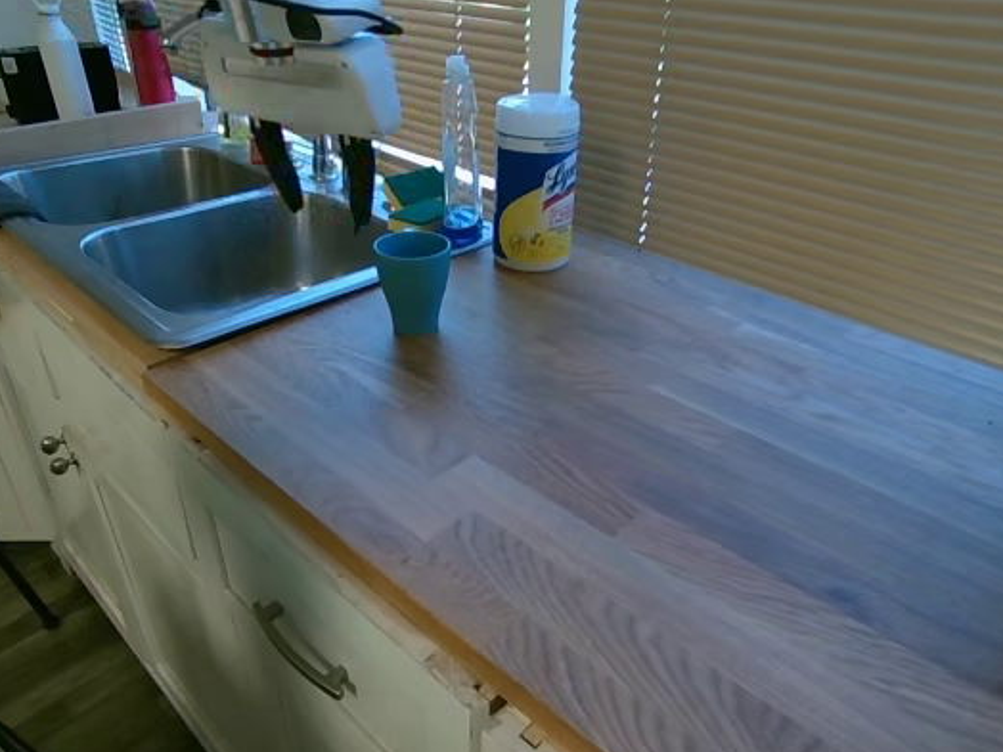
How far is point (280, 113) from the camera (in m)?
0.660
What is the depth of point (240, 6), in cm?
57.7
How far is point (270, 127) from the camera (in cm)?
69.2
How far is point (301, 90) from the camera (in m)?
0.630
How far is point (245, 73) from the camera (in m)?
0.655
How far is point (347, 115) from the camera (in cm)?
61.8
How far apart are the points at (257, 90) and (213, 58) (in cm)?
5.1
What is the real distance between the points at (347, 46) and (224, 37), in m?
0.140
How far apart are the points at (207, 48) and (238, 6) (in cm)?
10.0
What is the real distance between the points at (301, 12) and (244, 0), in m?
0.049
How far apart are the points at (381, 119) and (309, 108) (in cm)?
7.5
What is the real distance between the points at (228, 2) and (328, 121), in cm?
11.2
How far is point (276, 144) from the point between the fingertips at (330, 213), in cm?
7.8
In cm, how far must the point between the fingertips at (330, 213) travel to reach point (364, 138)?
10.6
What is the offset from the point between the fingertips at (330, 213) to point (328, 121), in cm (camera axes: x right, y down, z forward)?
1.7, -5.5, -9.7
